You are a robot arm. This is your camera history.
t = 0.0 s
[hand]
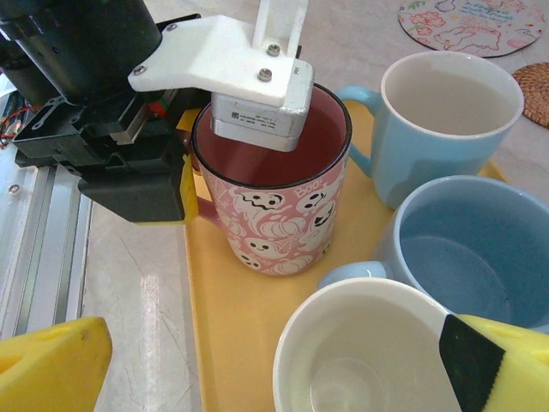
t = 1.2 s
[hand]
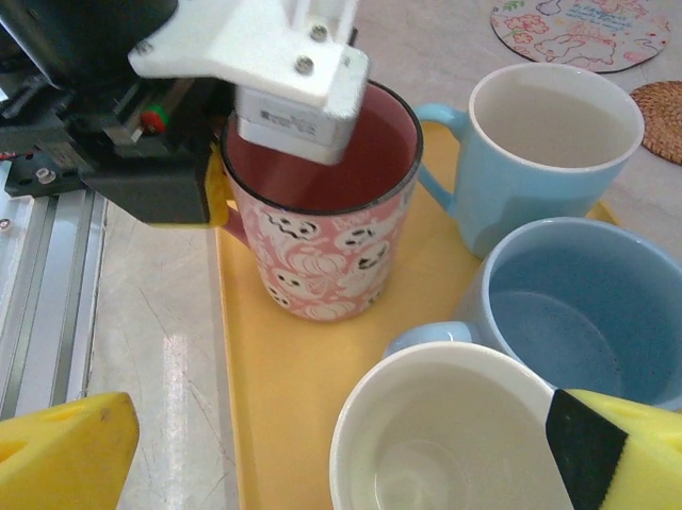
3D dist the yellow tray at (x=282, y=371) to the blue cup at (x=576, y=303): 178mm.
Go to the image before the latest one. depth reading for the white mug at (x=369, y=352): 202mm.
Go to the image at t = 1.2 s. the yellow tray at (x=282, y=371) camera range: 248mm.
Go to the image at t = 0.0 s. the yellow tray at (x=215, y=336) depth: 238mm.
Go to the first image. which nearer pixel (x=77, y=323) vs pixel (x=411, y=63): Pixel (x=77, y=323).
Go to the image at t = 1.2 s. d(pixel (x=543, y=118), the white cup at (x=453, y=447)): 194mm.
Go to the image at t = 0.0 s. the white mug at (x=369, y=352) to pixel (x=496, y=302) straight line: 101mm.
